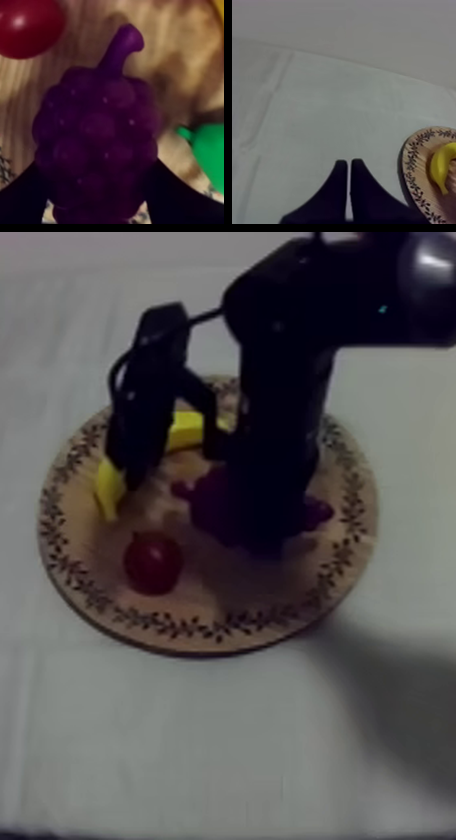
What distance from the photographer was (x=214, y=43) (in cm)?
13.6

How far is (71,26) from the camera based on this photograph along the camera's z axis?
0.136 m

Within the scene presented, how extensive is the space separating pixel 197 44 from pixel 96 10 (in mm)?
67

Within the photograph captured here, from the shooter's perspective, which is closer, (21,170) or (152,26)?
(152,26)

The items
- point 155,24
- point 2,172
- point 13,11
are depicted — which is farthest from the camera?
point 2,172

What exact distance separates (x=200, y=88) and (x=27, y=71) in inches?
4.63

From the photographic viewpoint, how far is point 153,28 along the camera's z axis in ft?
0.440

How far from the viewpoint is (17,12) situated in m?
0.102

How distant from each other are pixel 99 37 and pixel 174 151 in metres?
0.096

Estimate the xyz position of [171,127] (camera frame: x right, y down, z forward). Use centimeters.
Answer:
(4.2, 1.1, 15.9)

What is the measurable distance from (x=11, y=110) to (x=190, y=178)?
14.7 cm

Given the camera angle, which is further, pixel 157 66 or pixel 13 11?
pixel 157 66

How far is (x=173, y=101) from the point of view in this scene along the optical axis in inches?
5.98

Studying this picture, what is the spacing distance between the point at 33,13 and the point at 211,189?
0.190 m

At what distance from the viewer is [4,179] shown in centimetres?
17.1

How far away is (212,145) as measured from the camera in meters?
0.137

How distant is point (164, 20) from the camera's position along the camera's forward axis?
0.432ft

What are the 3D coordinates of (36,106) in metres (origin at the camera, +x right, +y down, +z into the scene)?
(-0.052, -0.004, 0.154)

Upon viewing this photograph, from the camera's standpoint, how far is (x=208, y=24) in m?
0.131

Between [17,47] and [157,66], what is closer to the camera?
[17,47]

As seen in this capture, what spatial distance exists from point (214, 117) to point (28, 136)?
0.137m

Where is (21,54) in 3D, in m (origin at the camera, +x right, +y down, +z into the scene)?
(-0.050, -0.032, 0.117)

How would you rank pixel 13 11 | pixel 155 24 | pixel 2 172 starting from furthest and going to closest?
pixel 2 172 → pixel 155 24 → pixel 13 11
